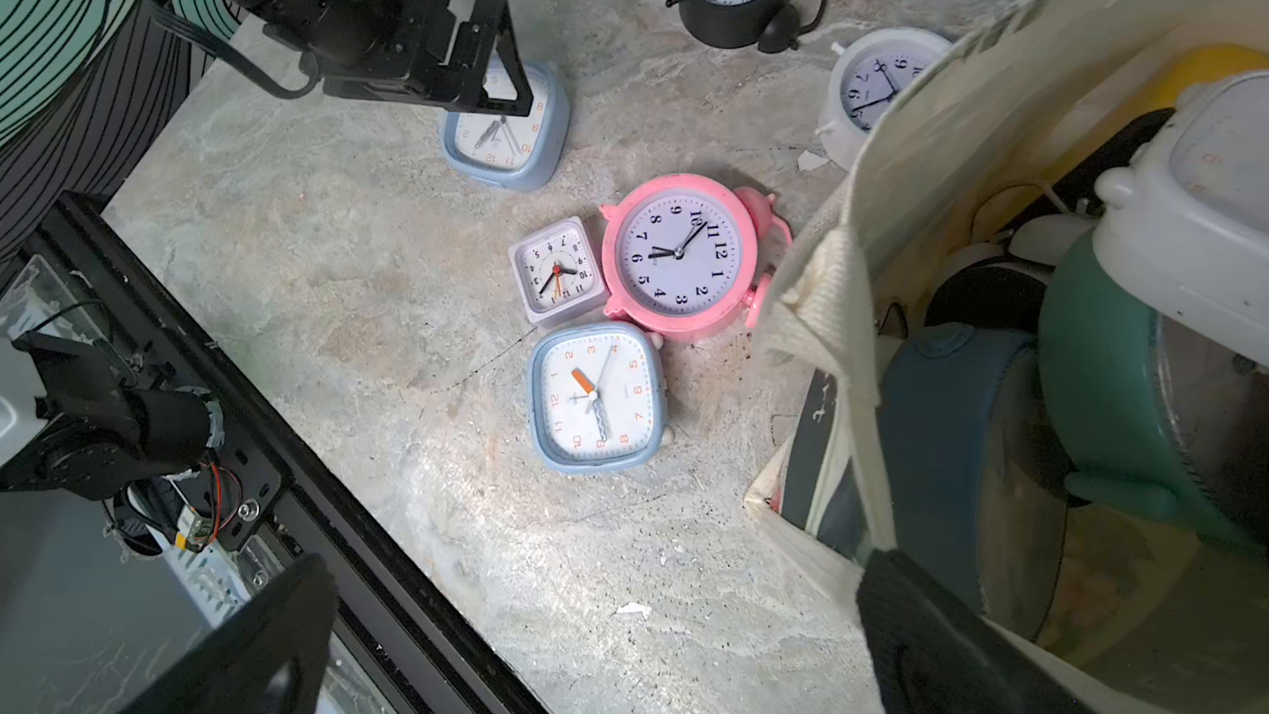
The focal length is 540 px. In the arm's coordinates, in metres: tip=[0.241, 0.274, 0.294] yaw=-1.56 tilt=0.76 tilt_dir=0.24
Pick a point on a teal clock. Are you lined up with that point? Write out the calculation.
Teal clock: pixel (1116, 400)
Where the gripper would land if it went straight down: (678, 475)
Gap right in the picture ≈ 0.168 m
Gap up in the picture ≈ 0.036 m
Picture right, in the arm's axes = (cos(yaw), sin(yaw)) = (cos(-1.56), sin(-1.56)) = (0.011, -1.000)
Picture up, in the arm's axes = (-sin(yaw), cos(yaw)) = (1.000, 0.011)
Move = gap right × picture right + gap up × picture up = 0.168 × (0.011, -1.000) + 0.036 × (1.000, 0.011) = (0.038, -0.168) m
Goal = tip + move = (0.241, 0.274) + (0.038, -0.168) = (0.279, 0.106) m
Length of the move = √(0.038² + (-0.168)²) = 0.172 m
Lined up (within 0.02 m)? 0.172 ≥ 0.02, so no
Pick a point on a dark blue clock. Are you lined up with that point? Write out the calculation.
Dark blue clock: pixel (949, 436)
Where the gripper would land if it went straight down: (678, 475)
Gap right in the picture ≈ 0.109 m
Gap up in the picture ≈ 0.024 m
Picture right, in the arm's axes = (cos(yaw), sin(yaw)) = (cos(-1.56), sin(-1.56)) = (0.011, -1.000)
Picture up, in the arm's axes = (-sin(yaw), cos(yaw)) = (1.000, 0.011)
Move = gap right × picture right + gap up × picture up = 0.109 × (0.011, -1.000) + 0.024 × (1.000, 0.011) = (0.025, -0.109) m
Goal = tip + move = (0.241, 0.274) + (0.025, -0.109) = (0.266, 0.165) m
Length of the move = √(0.025² + (-0.109)²) = 0.112 m
Lined up (within 0.02 m)? 0.112 ≥ 0.02, so no
